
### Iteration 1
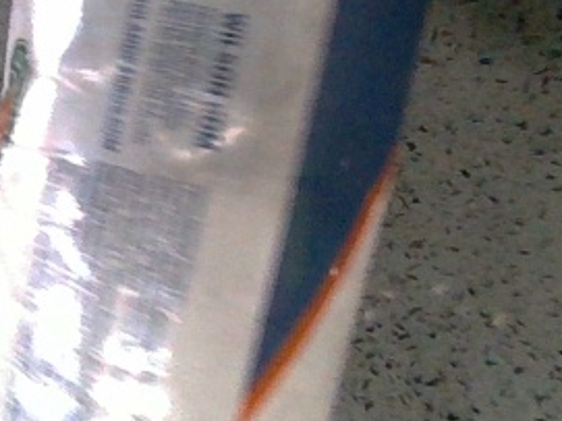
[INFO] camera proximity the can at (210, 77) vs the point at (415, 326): the can at (210, 77)
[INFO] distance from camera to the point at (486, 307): 19 cm
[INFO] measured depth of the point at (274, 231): 11 cm

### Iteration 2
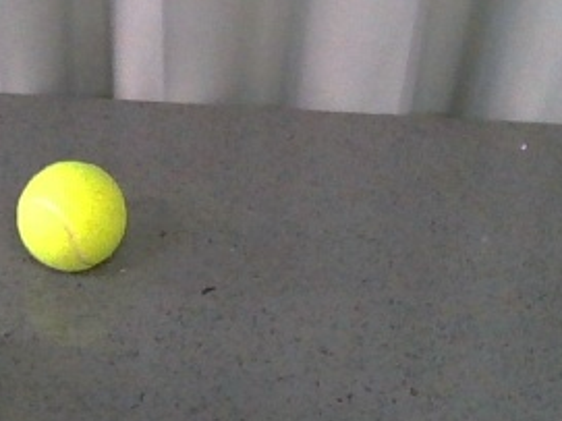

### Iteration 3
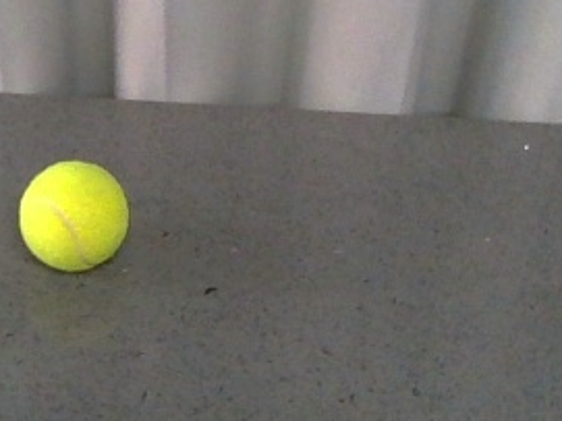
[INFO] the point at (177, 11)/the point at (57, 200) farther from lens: the point at (177, 11)
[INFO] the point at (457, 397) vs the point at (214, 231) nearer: the point at (457, 397)
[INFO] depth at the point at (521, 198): 64 cm
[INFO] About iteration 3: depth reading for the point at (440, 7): 69 cm
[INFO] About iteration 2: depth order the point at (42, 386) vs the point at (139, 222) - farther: the point at (139, 222)
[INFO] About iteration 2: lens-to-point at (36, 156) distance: 62 cm
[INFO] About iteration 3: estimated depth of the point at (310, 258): 56 cm
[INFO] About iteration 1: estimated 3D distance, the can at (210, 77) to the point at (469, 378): 11 cm
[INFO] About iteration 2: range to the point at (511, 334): 52 cm
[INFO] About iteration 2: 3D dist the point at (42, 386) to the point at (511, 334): 27 cm
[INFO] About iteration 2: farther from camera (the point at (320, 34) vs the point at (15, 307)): the point at (320, 34)
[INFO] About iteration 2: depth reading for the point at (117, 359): 47 cm
